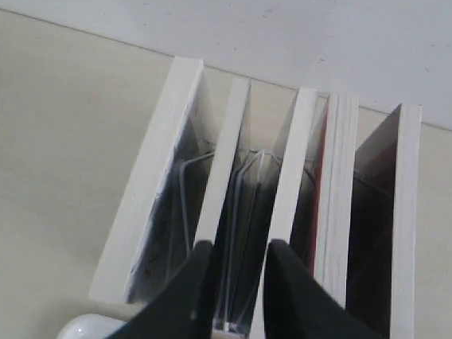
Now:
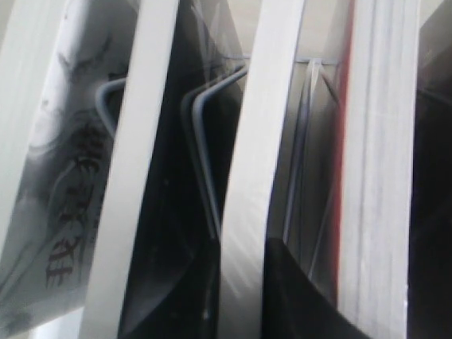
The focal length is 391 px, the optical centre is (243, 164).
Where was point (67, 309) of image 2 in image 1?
[145, 299]
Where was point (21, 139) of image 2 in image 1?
[152, 188]
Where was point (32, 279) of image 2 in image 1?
[142, 270]
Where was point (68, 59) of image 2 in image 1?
[176, 148]
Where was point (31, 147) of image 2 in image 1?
[157, 193]
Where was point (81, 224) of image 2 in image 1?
[159, 244]
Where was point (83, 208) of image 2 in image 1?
[162, 234]
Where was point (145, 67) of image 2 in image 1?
[223, 157]
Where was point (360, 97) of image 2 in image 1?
[330, 181]
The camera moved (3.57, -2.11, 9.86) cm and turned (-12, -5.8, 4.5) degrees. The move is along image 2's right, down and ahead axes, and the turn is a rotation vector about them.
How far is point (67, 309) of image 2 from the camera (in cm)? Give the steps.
Match in image 1: (145, 299)
Lens distortion: small
Without the rotation = (145, 299) rotated by (12, 5.8, -4.5) degrees = (197, 216)
Disparity in x = 197 - 67 = 130 px
Pixels from centre = 197 - 243 = -46 px
Depth = (focal length · move right - pixels from centre · move ahead) / disparity = (391 · 3.57 - (-46) · 9.86) / 130 = (1395.87 - (-453.56)) / 130 = 1849.43 / 130 = 14.2 cm
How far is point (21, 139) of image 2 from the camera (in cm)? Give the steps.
Match in image 1: (152, 188)
Lens distortion: small
Without the rotation = (152, 188) rotated by (12, 5.8, -4.5) degrees = (191, 111)
Disparity in x = 191 - 21 = 170 px
Pixels from centre = 191 - 243 = -52 px
Depth = (focal length · move right - pixels from centre · move ahead) / disparity = (391 · 3.57 - (-52) · 9.86) / 170 = (1395.87 - (-512.72)) / 170 = 1908.59 / 170 = 11.2 cm
